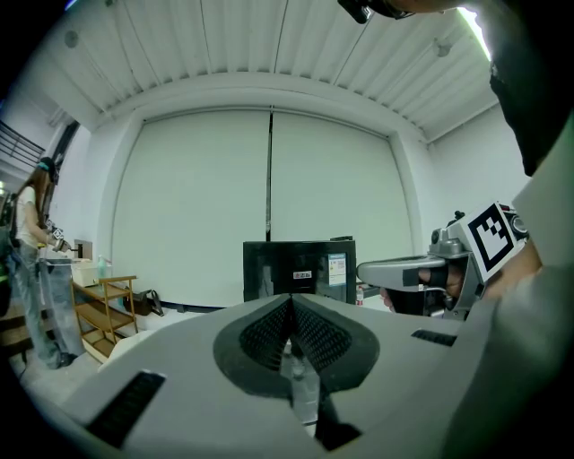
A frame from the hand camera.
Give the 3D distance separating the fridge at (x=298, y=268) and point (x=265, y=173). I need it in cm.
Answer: 103.3 cm
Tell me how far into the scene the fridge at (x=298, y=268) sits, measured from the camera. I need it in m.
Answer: 0.406 m
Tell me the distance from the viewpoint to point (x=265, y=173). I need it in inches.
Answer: 46.7 in
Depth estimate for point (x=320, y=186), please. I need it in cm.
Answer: 128.3 cm
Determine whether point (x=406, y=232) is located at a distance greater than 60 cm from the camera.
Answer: Yes
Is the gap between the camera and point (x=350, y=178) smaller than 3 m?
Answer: Yes
